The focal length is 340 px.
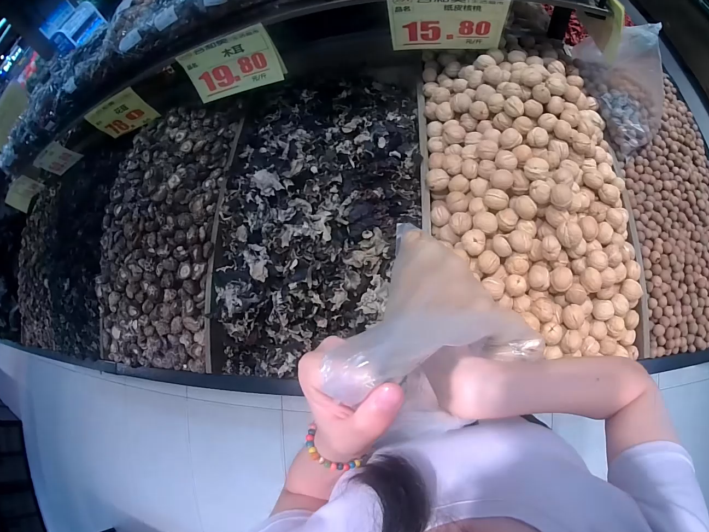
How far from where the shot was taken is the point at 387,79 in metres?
0.733

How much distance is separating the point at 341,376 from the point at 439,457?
0.150 meters

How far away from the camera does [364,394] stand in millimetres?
149

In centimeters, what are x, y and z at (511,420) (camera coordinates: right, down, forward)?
(14.0, 14.2, 26.0)

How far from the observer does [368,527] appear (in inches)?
6.91

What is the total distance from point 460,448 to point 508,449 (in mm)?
42

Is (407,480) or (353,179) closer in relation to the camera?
(407,480)

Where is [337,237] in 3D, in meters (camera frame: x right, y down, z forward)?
(-0.028, -0.047, 0.559)

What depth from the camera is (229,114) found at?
72.2 centimetres

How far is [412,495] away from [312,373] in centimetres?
10.8

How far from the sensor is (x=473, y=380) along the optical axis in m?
0.256

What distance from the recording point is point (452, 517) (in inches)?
6.79

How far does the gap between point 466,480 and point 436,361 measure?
112 mm

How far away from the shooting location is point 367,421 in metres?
0.148

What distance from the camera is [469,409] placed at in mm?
252

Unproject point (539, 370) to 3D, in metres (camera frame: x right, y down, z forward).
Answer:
(0.162, 0.092, 0.255)

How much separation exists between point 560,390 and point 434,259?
0.189 metres

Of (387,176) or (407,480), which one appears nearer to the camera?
(407,480)

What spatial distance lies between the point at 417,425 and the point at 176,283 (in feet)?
1.912

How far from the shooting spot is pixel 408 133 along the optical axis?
59.3 centimetres
